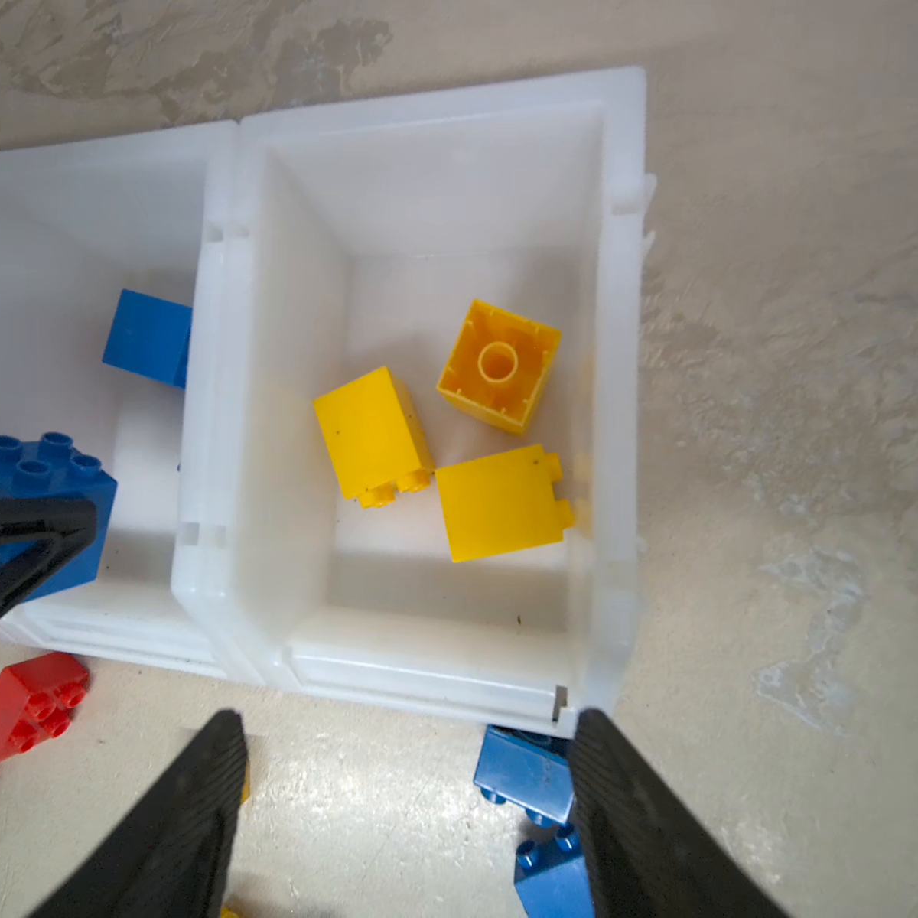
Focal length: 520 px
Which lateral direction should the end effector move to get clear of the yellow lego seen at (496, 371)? Left
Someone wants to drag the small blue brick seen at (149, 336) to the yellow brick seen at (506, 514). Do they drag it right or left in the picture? Right
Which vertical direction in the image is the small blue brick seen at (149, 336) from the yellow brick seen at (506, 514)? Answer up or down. Up
